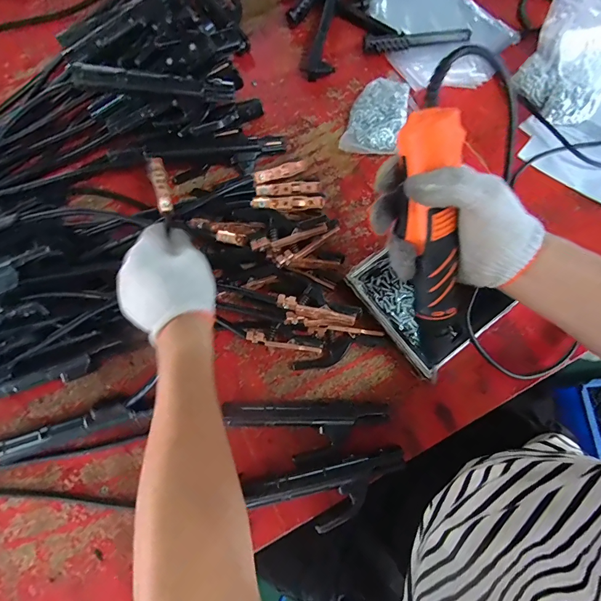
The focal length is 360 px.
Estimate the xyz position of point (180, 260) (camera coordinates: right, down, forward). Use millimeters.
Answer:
(-124, -42, 375)

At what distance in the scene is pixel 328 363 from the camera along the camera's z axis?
1.511 feet

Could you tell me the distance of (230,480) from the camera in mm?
308

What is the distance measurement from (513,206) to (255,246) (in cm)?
27.2

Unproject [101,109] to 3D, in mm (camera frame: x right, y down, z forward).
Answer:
(-274, -262, 500)

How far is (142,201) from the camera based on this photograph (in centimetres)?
54.3

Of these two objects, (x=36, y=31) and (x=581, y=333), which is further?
(x=36, y=31)

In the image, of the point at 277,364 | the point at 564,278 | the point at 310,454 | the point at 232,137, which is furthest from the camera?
the point at 232,137

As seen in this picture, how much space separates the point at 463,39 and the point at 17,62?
0.740 meters

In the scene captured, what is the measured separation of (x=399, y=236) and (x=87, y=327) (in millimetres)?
381

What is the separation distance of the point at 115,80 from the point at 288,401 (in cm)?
45.1

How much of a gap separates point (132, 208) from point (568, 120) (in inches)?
26.11

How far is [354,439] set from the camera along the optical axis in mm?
417

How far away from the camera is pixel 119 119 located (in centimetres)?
50.4

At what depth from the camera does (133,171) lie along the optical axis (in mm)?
528

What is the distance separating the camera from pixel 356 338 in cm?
45.7

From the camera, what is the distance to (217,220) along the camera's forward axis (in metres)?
0.471

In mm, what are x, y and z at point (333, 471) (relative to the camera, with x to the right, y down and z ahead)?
(37, 190, 403)

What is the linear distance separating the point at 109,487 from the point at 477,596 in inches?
15.32

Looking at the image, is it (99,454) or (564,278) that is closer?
(564,278)

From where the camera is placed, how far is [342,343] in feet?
1.517

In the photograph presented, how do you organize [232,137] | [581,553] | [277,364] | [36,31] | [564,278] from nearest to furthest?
1. [581,553]
2. [564,278]
3. [277,364]
4. [232,137]
5. [36,31]

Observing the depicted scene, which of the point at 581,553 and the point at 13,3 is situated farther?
the point at 13,3
